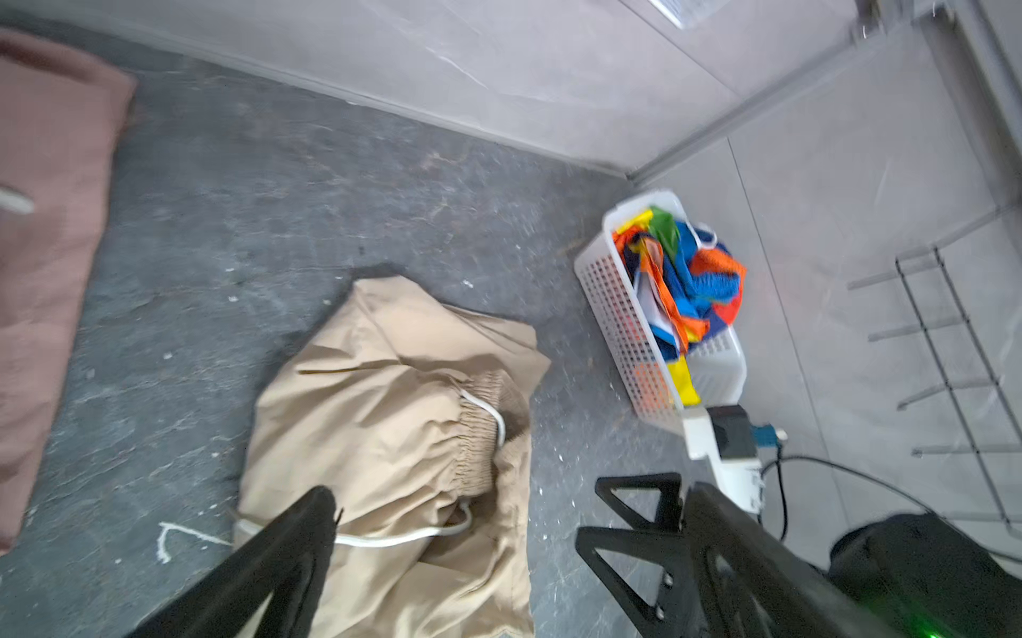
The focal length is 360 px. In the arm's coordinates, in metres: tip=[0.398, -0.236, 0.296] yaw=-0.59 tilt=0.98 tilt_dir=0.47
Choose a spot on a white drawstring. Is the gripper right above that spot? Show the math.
White drawstring: at (346, 539)
Where the gripper would land: (325, 469)
Offset right in the image ≈ 0.019 m
Offset up in the image ≈ -0.044 m
Image right, in the arm's axes = (cos(yaw), sin(yaw)) = (cos(-0.59), sin(-0.59)) = (0.831, -0.556)
Image up, in the arm's axes = (-sin(yaw), cos(yaw)) = (0.556, 0.831)
Move = offset right * image right + offset up * image up = 0.019 * (0.831, -0.556) + (-0.044) * (0.556, 0.831) = (-0.009, -0.047) m
Goal = tip + move = (0.398, -0.236) + (-0.009, -0.047) = (0.389, -0.283) m
Distance to move = sqrt((-0.009)^2 + (-0.047)^2) = 0.048 m
Lined up (within 0.02 m)? 0.048 >= 0.02, so no
